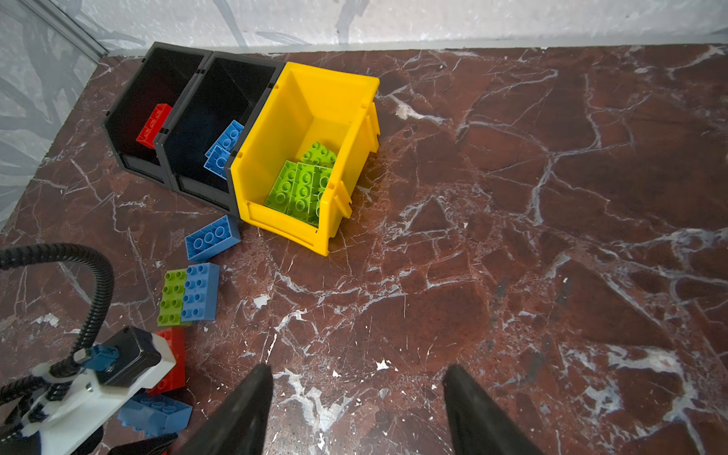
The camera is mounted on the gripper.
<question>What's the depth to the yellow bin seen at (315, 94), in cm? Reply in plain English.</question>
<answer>In camera coordinates, the yellow bin seen at (315, 94) has a depth of 32.1cm.</answer>
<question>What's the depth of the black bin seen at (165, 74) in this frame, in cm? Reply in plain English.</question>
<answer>In this image, the depth of the black bin seen at (165, 74) is roughly 40.0cm.</answer>
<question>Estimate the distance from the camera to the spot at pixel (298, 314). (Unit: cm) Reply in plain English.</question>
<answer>Measured from the camera, the spot at pixel (298, 314) is 29.7cm away.</answer>
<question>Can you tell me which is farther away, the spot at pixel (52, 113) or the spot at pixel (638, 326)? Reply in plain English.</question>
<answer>Between the spot at pixel (52, 113) and the spot at pixel (638, 326), the more distant from the lens is the spot at pixel (52, 113).</answer>
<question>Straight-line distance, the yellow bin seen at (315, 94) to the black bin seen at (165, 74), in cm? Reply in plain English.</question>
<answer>Taking depth into account, the yellow bin seen at (315, 94) and the black bin seen at (165, 74) are 26.9cm apart.</answer>
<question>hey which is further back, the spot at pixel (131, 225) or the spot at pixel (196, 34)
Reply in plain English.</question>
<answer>Of the spot at pixel (131, 225) and the spot at pixel (196, 34), the camera is farther from the spot at pixel (196, 34).</answer>
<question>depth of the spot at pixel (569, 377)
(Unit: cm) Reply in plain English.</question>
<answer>The estimated depth of the spot at pixel (569, 377) from the camera is 22.8cm.</answer>
